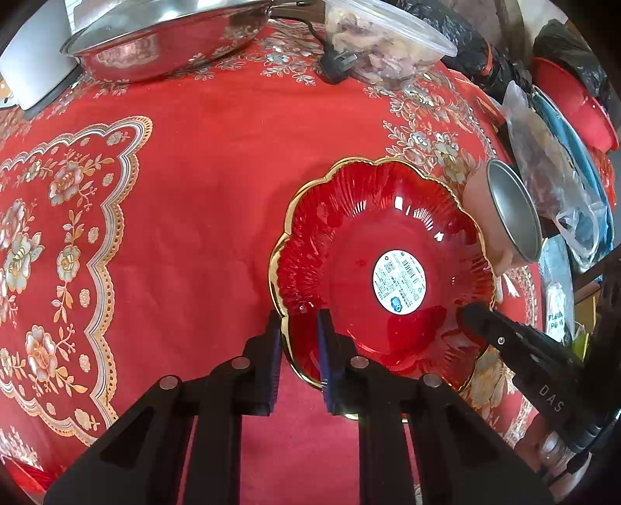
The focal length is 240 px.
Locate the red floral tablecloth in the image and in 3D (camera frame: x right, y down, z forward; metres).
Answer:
(213, 175), at (-0.058, -0.054, 0.149)

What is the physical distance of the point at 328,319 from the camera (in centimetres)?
10.7

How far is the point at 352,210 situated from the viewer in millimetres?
149

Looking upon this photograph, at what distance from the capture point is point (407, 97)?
0.730ft

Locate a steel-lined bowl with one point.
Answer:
(512,209)

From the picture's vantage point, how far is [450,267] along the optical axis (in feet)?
0.505

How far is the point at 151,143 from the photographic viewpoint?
0.148m

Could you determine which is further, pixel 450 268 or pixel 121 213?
pixel 450 268

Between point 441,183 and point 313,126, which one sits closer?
point 441,183

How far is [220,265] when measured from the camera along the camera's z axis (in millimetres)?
134

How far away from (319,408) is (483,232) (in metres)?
0.175

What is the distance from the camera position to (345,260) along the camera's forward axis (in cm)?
14.7

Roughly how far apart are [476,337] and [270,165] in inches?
7.42

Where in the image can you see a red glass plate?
[369,232]

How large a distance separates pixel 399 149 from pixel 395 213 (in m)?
0.075

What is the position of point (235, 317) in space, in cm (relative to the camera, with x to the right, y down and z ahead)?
(-3.6, 3.5, 12.8)

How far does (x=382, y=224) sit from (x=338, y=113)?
11.3cm

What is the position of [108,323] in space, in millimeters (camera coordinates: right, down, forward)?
(-120, 43, 110)

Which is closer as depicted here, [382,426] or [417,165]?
[382,426]

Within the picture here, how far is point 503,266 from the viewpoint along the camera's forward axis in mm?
140

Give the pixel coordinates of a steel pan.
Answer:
(155, 42)
